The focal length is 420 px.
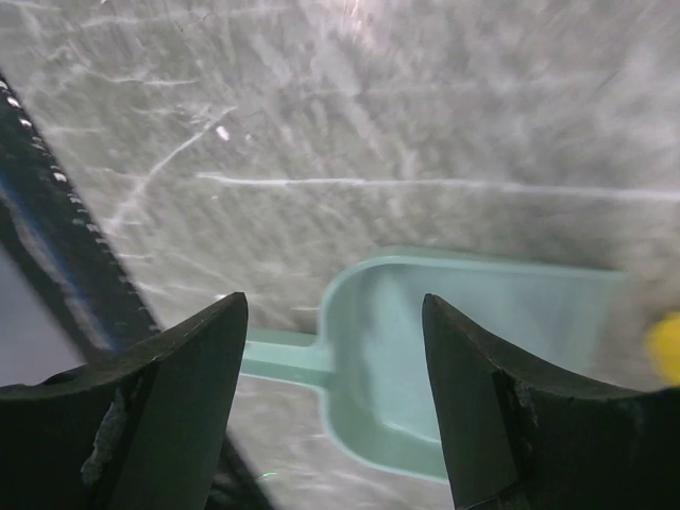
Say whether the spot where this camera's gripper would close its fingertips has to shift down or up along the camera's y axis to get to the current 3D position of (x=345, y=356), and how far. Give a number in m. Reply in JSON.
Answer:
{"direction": "down", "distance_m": 0.041}

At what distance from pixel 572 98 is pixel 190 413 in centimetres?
16.3

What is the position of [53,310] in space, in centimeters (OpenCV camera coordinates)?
(-24.6, 4.8, 34.5)

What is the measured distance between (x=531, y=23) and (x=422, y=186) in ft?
0.241

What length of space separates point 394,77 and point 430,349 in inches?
4.39

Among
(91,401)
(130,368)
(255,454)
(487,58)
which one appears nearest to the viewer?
(91,401)

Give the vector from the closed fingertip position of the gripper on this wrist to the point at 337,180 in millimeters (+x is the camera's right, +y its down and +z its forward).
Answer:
(0, -54, 54)

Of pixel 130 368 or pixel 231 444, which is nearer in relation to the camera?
pixel 130 368

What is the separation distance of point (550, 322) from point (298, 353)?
0.450ft

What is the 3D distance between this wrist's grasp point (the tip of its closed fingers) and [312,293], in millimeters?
91

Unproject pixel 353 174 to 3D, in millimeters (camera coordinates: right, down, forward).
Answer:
(3, -37, 199)

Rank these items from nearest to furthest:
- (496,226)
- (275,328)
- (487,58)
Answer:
(487,58) < (496,226) < (275,328)

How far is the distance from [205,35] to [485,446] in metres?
0.206

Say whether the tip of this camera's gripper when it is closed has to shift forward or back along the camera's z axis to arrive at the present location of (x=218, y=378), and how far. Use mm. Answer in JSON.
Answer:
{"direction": "back", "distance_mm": 30}

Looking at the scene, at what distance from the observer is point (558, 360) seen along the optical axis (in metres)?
0.199

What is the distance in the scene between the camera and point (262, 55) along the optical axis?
19.1 cm

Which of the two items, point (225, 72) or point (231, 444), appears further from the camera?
point (231, 444)

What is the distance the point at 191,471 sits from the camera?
9.9 centimetres

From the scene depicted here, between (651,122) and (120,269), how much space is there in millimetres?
313

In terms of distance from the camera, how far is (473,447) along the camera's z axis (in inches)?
3.50

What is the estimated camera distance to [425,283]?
0.209 meters

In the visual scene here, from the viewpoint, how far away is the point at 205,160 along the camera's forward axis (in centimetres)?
22.8

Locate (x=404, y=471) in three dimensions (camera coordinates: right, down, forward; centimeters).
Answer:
(3.4, 13.2, 25.1)

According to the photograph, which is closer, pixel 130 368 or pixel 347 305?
pixel 130 368

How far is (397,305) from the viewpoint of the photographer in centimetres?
22.0

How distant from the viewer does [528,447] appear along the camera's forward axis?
0.062 meters

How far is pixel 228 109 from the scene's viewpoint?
8.24 inches
